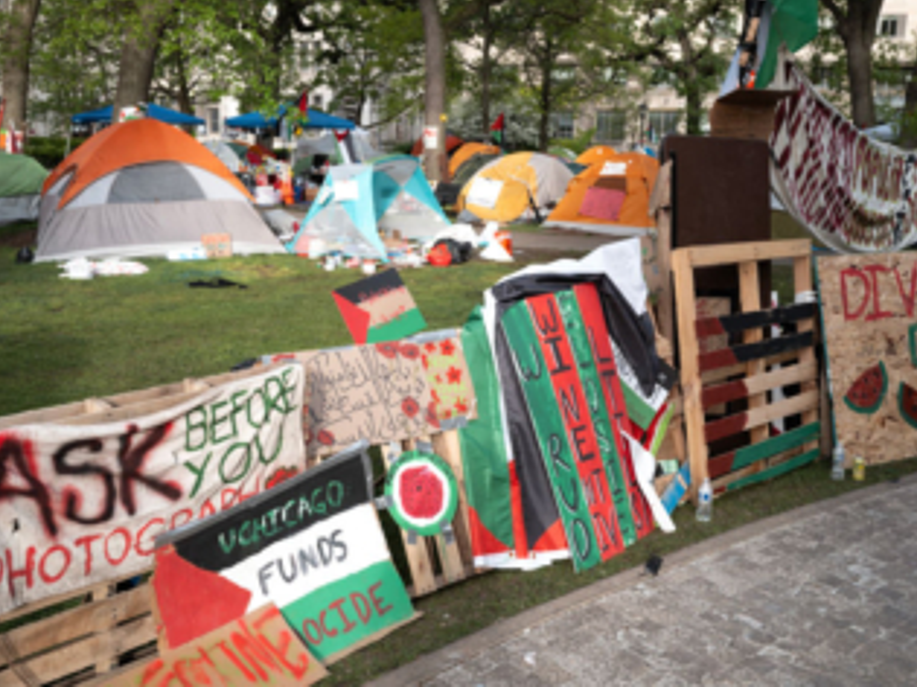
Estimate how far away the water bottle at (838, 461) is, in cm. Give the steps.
Opposite edges: (839, 442), (837, 480)
True size ≈ 24.5 cm
Apparent size = √((839 − 837)² + (480 − 442)²) = 38 px
Focal length ≈ 870 px
Depth = focal length × true size ÷ apparent size = 870 × 24.5 ÷ 38 = 560.9 cm
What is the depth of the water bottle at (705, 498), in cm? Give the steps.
Opposite edges: (706, 478), (703, 522)
True size ≈ 25.0 cm
Apparent size = √((706 − 703)² + (522 − 478)²) = 44 px
Depth = focal length × true size ÷ apparent size = 870 × 25.0 ÷ 44 = 494.3 cm
